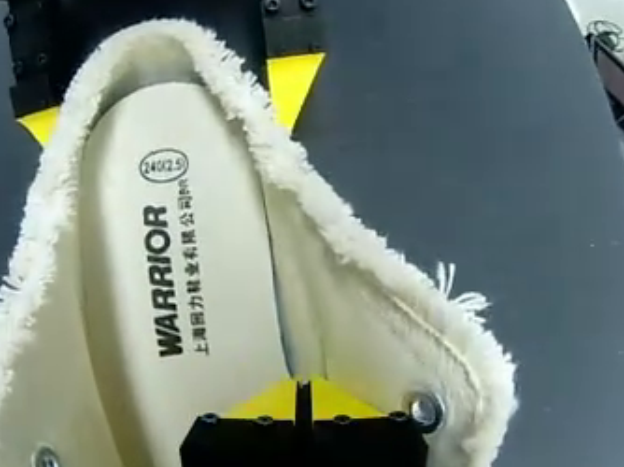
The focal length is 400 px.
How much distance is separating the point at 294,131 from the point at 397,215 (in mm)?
55

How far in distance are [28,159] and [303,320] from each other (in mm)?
138

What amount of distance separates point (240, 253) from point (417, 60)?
12.5 cm

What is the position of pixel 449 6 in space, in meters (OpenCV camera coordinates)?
(0.074, -0.121, 0.177)

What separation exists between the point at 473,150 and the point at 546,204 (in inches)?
1.97

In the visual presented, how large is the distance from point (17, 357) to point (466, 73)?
0.20 metres

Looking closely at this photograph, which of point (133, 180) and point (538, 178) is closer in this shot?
point (133, 180)

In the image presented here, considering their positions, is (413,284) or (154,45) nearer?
(413,284)

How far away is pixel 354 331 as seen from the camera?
9.7cm

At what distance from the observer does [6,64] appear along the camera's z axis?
0.459ft

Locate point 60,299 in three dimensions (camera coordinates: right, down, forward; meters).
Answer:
(-0.061, 0.016, 0.081)

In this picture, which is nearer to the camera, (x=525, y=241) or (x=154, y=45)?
(x=154, y=45)

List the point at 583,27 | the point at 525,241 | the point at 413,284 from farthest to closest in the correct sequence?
the point at 583,27 → the point at 525,241 → the point at 413,284

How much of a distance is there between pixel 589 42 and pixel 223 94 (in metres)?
1.01

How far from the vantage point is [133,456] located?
9.7cm

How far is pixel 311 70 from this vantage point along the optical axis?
126 mm

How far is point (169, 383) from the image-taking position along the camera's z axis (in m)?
0.11

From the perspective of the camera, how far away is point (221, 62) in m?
0.11

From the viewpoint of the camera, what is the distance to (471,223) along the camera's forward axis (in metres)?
0.17

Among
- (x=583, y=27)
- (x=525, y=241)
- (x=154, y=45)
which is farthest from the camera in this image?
(x=583, y=27)

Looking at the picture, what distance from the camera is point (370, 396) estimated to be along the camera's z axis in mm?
96

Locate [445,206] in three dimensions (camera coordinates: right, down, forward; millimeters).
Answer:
(58, -12, 166)

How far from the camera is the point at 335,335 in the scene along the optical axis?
102 millimetres
